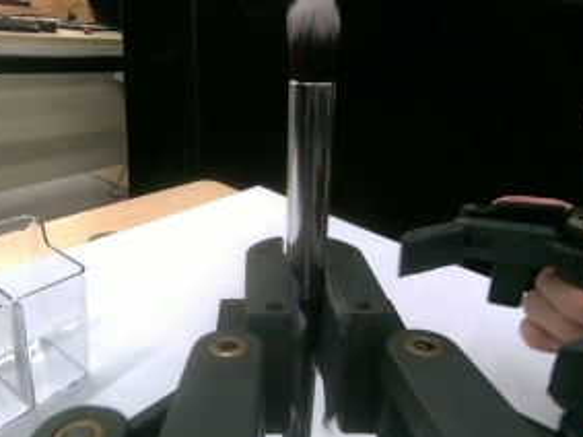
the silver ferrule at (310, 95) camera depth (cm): 8.0
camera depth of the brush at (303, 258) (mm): 90
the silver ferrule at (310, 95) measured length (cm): 4.1
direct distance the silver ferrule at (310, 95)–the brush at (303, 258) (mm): 31
